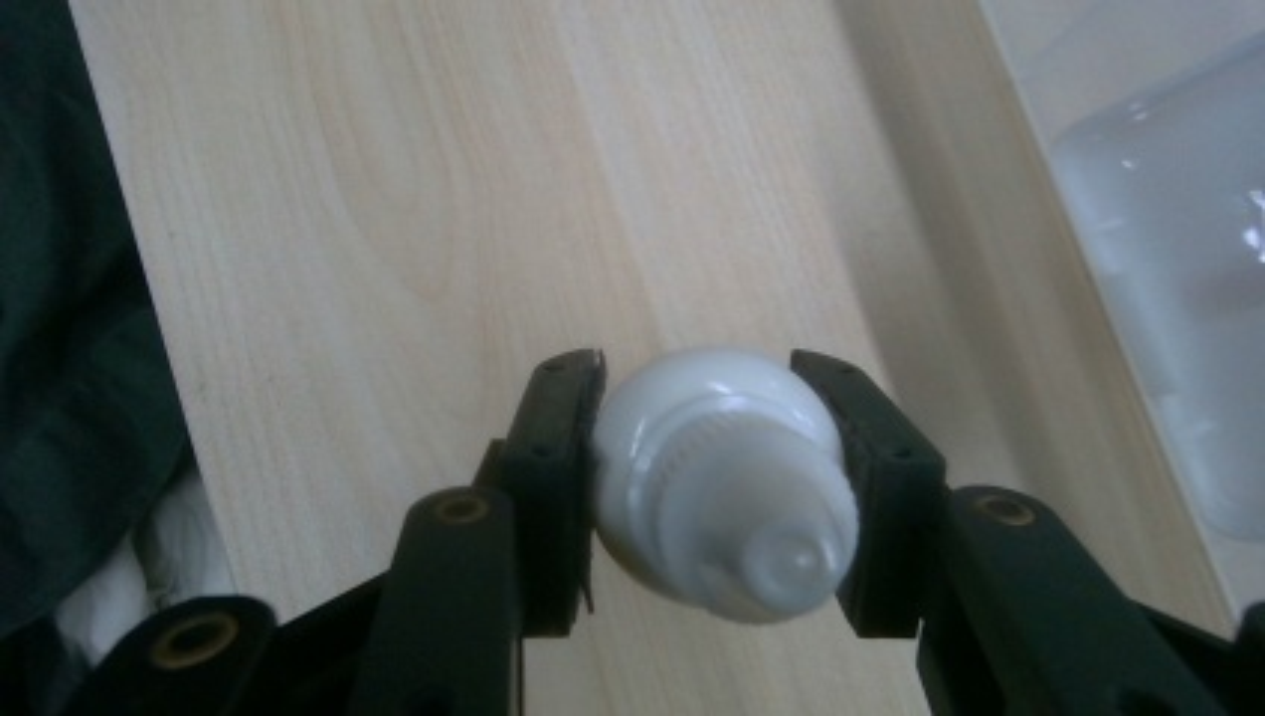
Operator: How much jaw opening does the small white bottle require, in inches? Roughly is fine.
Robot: 1 inch
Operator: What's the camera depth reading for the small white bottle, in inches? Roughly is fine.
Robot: 3 inches
